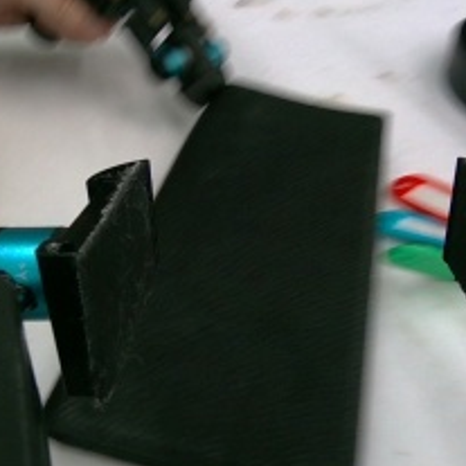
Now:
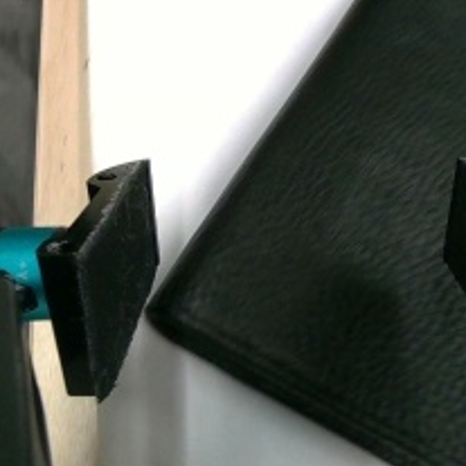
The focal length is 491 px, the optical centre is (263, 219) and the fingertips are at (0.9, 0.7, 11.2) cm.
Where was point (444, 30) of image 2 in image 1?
[249, 153]
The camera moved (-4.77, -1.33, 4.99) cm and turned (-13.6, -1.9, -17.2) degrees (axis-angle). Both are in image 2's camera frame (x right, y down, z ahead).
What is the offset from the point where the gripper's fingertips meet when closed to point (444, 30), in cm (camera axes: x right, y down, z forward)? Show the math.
In image 1: (249, 153)
Lens distortion: small
Without the rotation = (249, 153) rotated by (13.6, 1.9, 17.2) degrees = (304, 31)
Parallax in x = 304 − 444 = -140 px
Pixels from centre = 304 − 263 = 41 px
Depth = (focal length × move right − pixels from centre × move ahead) ÷ parallax = (491 × (-4.77) − 41 × 4.99) ÷ (-140) = (-2342.07 − 204.59) ÷ (-140) = -2546.66 ÷ (-140) = 18.2 cm
Right of the camera = (x − centre x) × depth ÷ focal length = (444 − 263) × 18.2 ÷ 491 = 6.7 cm
Down from the camera = (y − centre y) × depth ÷ focal length = (30 − 219) × 18.2 ÷ 491 = -7.0 cm
Offset = (right, down, depth) − fingertips = (6.7, -7.0, 18.2) − (0.9, 0.7, 11.2) = (5.8, -7.7, 7.0) cm
Between the fingers? no
